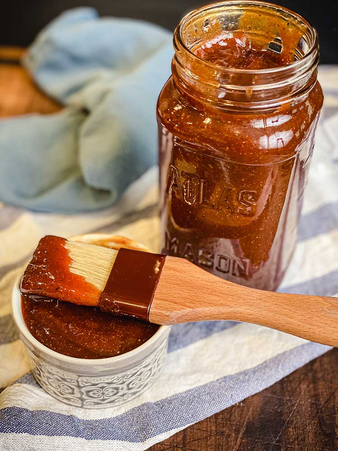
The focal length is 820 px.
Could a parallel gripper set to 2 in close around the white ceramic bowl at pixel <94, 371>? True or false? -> False.
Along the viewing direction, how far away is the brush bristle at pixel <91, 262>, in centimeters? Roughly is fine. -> Roughly 48 cm.
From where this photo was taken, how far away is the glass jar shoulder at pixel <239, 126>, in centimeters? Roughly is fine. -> Roughly 45 cm.
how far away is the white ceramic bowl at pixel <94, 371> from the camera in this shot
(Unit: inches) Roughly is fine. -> Roughly 18 in.
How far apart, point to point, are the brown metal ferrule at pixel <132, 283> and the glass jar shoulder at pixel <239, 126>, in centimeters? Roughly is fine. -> Roughly 11 cm.
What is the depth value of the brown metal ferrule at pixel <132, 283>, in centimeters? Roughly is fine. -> Roughly 47 cm.
